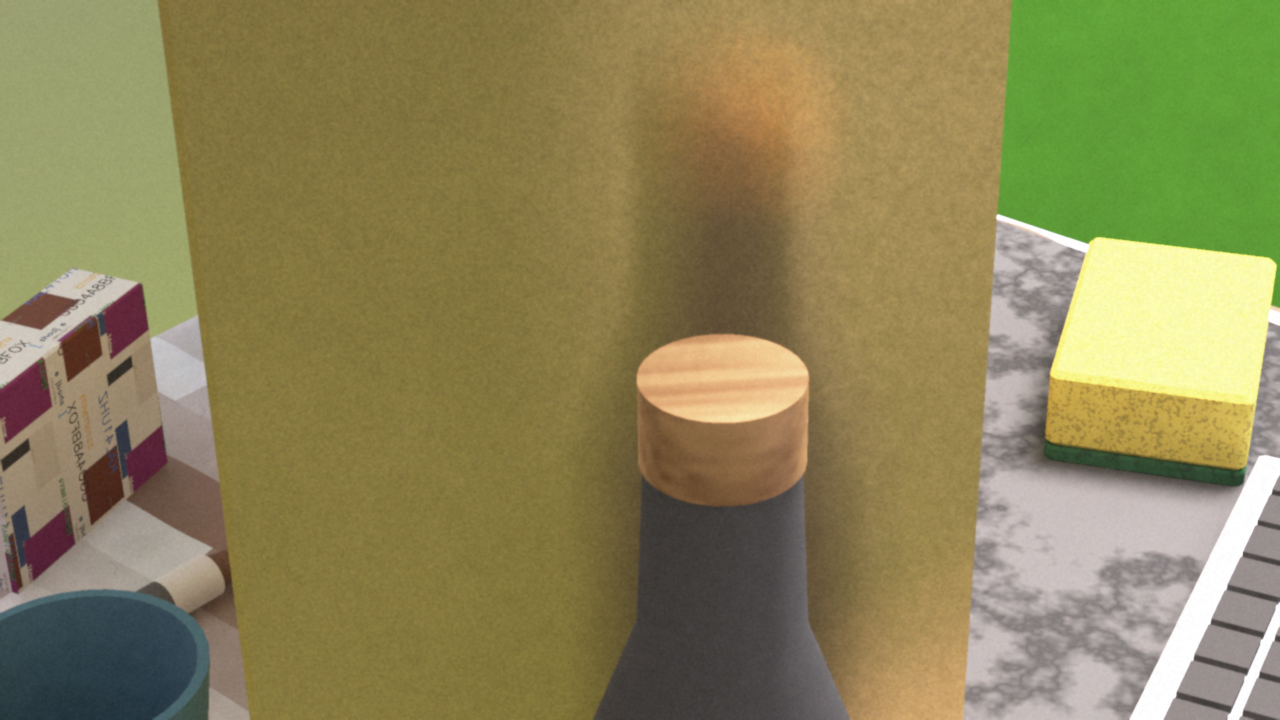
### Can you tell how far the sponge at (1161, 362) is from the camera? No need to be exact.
790 mm

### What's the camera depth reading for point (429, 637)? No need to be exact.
516 mm

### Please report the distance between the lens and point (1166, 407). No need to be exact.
780 mm

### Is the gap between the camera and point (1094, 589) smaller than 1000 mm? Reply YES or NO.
YES

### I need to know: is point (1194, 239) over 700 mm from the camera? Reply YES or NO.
YES

